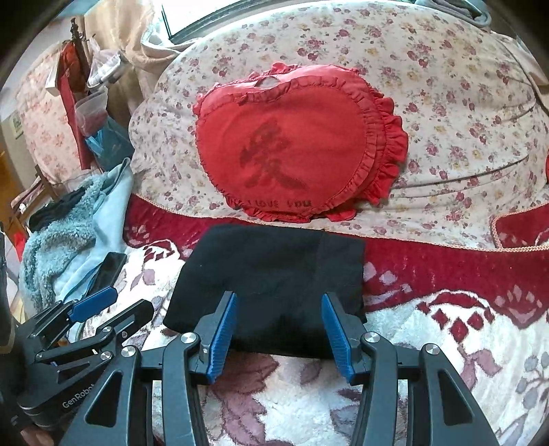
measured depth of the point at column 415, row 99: 31 cm.
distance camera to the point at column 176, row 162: 58 cm.
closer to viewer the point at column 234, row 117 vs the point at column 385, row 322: The point at column 385, row 322.
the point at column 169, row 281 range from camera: 31 cm.
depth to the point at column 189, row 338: 8 cm.
